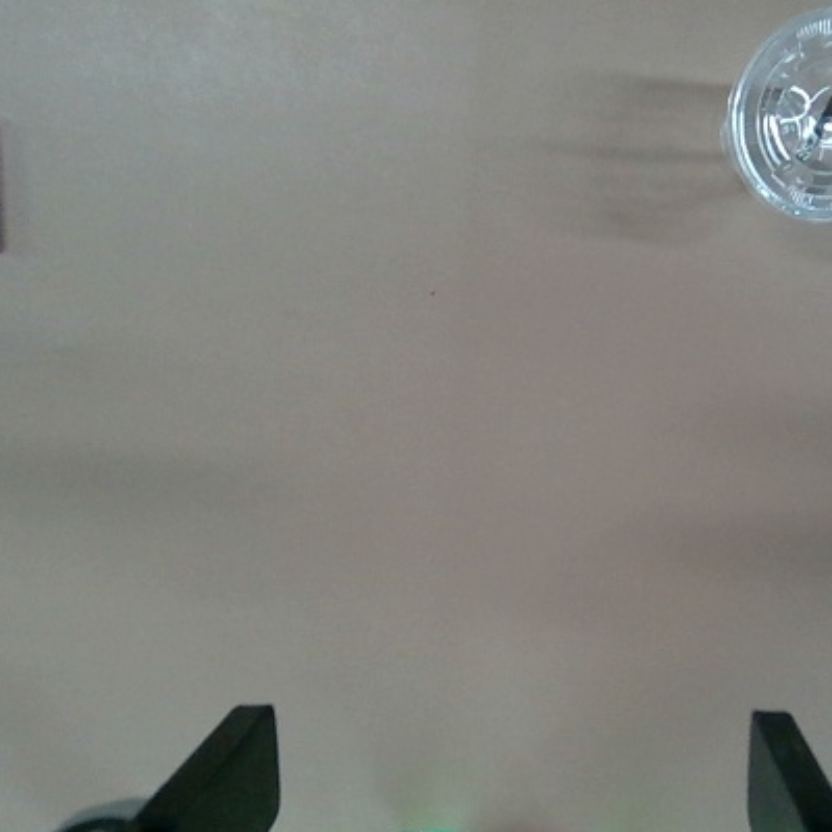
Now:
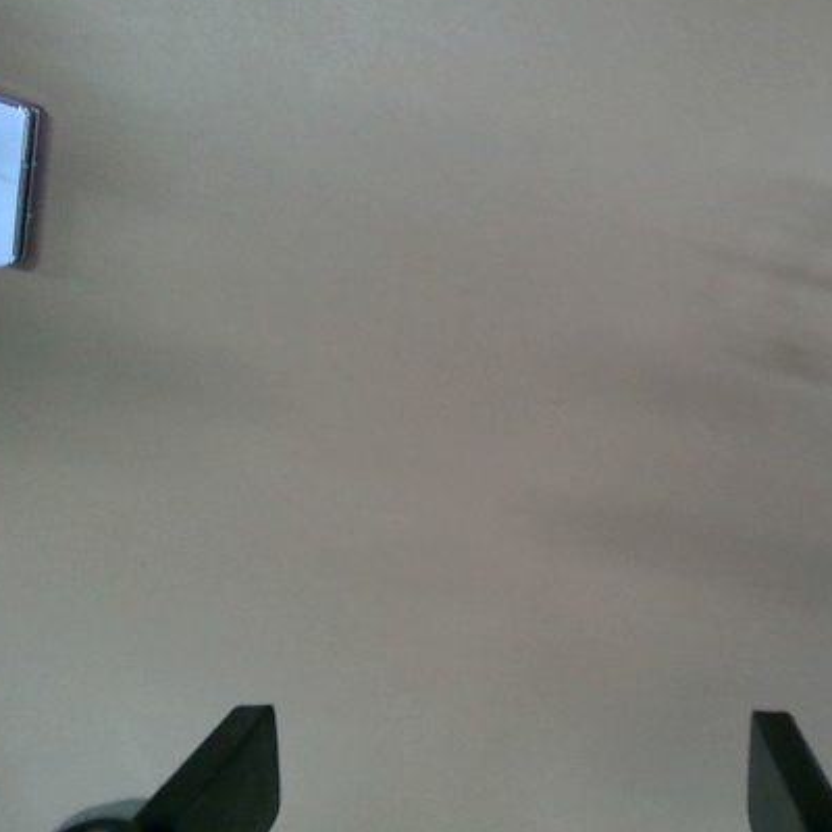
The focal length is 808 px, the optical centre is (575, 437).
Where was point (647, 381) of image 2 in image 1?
[507, 265]
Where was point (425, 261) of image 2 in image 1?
[307, 192]
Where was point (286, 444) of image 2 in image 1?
[223, 366]
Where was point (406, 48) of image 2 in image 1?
[260, 20]
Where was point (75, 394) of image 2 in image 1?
[48, 351]
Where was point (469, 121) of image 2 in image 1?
[320, 71]
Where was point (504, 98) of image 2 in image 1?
[344, 47]
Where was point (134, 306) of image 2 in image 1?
[82, 269]
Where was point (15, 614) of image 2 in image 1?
[29, 552]
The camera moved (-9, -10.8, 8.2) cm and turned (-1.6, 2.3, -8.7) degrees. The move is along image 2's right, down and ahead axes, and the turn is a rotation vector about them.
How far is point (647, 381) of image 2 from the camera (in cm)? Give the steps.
Match in image 1: (507, 265)
Lens distortion: small
Without the rotation = (507, 265) rotated by (1.6, -2.3, 8.7) degrees = (503, 230)
Shift in y = 230 - 381 = -151 px
Pixels from centre = 230 - 437 = -207 px
Depth = (focal length * move down - pixels from centre * move ahead) / shift = (808 * (-10.8) - (-207) * 8.2) / (-151) = (-8726.4 - (-1697.4)) / (-151) = -7029 / (-151) = 46.5 cm
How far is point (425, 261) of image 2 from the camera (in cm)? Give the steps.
Match in image 1: (307, 192)
Lens distortion: small
Without the rotation = (307, 192) rotated by (1.6, -2.3, 8.7) degrees = (311, 122)
Shift in y = 122 - 261 = -139 px
Pixels from centre = 122 - 437 = -315 px
Depth = (focal length * move down - pixels from centre * move ahead) / shift = (808 * (-10.8) - (-315) * 8.2) / (-139) = (-8726.4 - (-2583)) / (-139) = -6143.4 / (-139) = 44.2 cm
